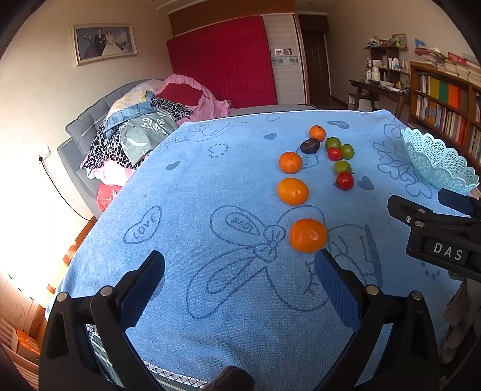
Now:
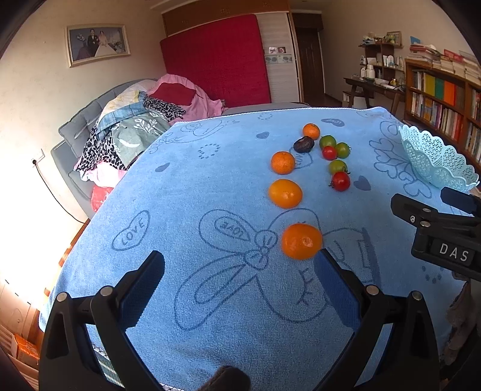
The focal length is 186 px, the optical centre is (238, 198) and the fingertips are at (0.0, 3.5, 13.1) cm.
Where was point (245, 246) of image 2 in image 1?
[255, 240]
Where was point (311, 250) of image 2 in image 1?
[317, 243]
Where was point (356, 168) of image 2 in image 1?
[360, 169]
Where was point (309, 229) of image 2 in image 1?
[315, 224]
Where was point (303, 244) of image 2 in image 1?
[310, 237]
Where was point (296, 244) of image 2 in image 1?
[303, 237]
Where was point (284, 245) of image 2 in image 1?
[292, 239]
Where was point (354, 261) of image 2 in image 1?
[357, 255]
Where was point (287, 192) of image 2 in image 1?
[294, 190]
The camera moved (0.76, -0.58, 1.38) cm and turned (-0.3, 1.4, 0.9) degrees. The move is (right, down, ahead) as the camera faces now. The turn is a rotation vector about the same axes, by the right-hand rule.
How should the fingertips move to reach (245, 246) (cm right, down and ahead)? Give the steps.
Same point in image 1: (255, 240)
Lens distortion: small
Without the rotation = (255, 240) rotated by (0.3, -1.4, -0.9) degrees = (251, 239)
Disparity in y = 239 - 246 = -7 px, too small to triangulate
Estimated depth ≈ 20.6 cm
Right of the camera ≈ 0.7 cm
Down from the camera ≈ 5.5 cm
Offset = (right, down, depth) - fingertips = (0.7, 5.5, 20.6) - (0.0, 3.5, 13.1) = (0.7, 2.0, 7.5) cm
Would the fingertips close on that exact spot? no
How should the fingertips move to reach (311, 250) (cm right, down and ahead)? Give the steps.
Same point in image 1: (317, 243)
Lens distortion: small
Without the rotation = (317, 243) rotated by (0.3, -1.4, -0.9) degrees = (312, 240)
Disparity in y = 240 - 250 = -10 px
Pixels from centre = 240 - 198 = 42 px
Depth = (focal length * move down - pixels from centre * move ahead) / disparity = (186 * (-0.58) - 42 * 1.38) / (-10) = (-107.88 - 57.96) / (-10) = -165.84 / (-10) = 16.6 cm
Right of the camera ≈ 7.1 cm
Down from the camera ≈ 5.0 cm
Offset = (right, down, depth) - fingertips = (7.1, 5.0, 16.6) - (0.0, 3.5, 13.1) = (7.1, 1.5, 3.5) cm
Would the fingertips close on that exact spot? no
